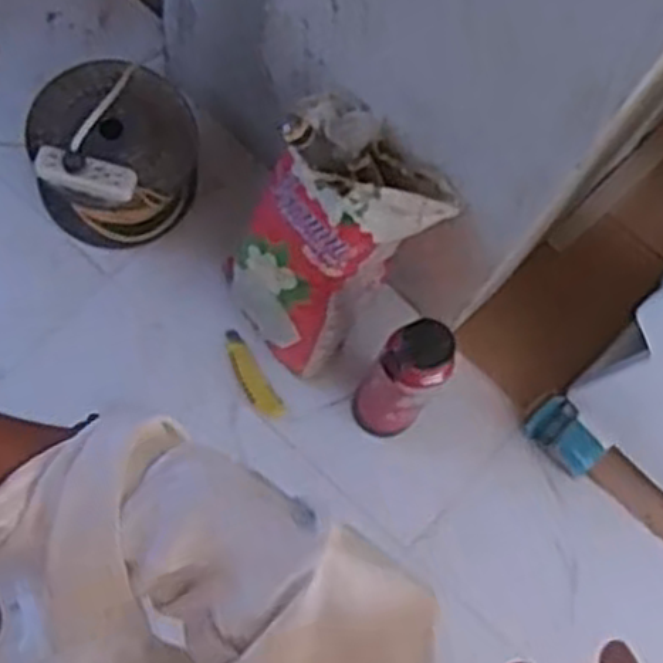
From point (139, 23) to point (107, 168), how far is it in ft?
1.446

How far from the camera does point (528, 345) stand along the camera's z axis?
1804 mm

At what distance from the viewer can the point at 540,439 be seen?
62.98 inches

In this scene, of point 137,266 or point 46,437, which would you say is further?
point 137,266

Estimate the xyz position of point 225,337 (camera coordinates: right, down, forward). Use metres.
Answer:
(-0.168, 0.010, 1.590)

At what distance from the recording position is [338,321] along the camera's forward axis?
4.963ft

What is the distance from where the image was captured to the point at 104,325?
1.602 m

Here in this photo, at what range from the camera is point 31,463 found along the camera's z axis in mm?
459

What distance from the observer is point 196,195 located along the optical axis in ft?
5.395

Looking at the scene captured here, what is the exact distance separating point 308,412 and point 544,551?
0.415m

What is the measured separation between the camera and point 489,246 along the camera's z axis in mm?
1389

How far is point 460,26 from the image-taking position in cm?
114.7

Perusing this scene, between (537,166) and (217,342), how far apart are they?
0.585m

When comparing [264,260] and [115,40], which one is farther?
[115,40]

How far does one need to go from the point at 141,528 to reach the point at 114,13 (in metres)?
1.582

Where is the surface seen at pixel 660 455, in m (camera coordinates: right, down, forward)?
(0.490, 0.189, 1.586)

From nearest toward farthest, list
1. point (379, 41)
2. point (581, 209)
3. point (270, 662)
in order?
point (270, 662) < point (379, 41) < point (581, 209)

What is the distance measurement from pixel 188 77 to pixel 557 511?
883 mm

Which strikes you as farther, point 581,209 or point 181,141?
point 581,209

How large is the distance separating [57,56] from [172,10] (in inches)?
15.92

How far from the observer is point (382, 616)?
0.457 metres

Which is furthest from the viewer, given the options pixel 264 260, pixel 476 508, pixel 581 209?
pixel 581 209

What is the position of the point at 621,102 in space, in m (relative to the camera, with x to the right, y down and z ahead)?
(0.275, -0.218, 1.044)
